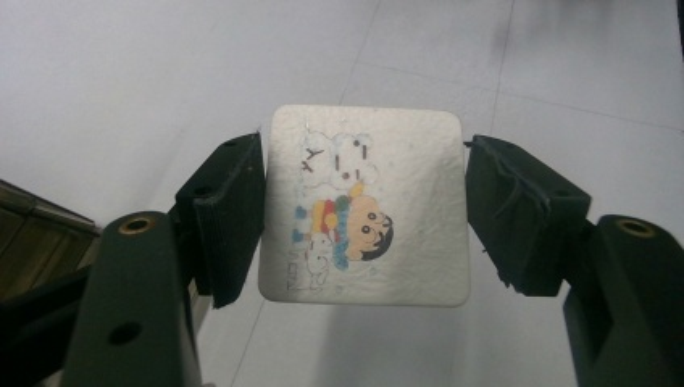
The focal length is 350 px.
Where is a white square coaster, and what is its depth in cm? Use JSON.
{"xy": [363, 237], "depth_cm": 9.1}
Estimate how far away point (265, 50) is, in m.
0.24
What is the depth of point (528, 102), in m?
0.21
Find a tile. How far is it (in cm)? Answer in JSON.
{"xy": [437, 37], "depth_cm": 23.7}
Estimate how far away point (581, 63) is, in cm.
22.3
